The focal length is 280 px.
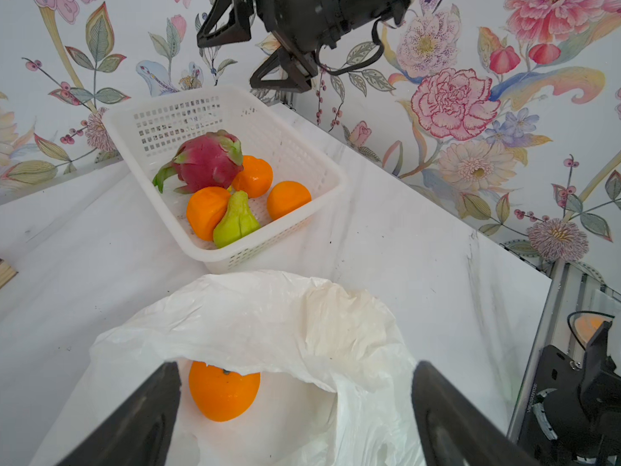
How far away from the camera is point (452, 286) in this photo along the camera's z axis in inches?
19.08

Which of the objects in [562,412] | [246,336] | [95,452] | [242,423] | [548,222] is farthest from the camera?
[548,222]

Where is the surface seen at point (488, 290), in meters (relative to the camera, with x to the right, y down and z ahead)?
(0.294, 0.087, 0.493)

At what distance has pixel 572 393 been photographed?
0.343 m

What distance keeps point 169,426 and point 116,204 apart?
479 millimetres

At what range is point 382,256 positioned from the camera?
0.498m

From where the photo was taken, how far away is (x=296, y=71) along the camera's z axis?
33.1cm

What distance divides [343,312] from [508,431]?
25.6 cm

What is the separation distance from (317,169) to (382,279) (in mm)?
199

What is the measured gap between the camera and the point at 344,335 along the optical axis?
0.963ft

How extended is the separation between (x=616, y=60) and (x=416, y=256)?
0.375 metres

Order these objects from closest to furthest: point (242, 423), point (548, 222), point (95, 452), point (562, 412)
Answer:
point (95, 452) → point (242, 423) → point (562, 412) → point (548, 222)

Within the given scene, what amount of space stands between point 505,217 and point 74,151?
0.857 metres

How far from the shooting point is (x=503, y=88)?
19.92 inches

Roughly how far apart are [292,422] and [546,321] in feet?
1.397

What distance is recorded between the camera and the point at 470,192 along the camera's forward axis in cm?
62.8

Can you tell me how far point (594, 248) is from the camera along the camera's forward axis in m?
0.534

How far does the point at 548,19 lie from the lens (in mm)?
432

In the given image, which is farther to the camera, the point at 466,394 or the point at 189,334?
the point at 466,394

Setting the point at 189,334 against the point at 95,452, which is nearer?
the point at 95,452

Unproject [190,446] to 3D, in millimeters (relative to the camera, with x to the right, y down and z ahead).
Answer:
(-124, 204, 296)

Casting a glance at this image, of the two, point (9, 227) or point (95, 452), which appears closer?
point (95, 452)

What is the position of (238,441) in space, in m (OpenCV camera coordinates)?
(-0.077, 0.204, 0.306)
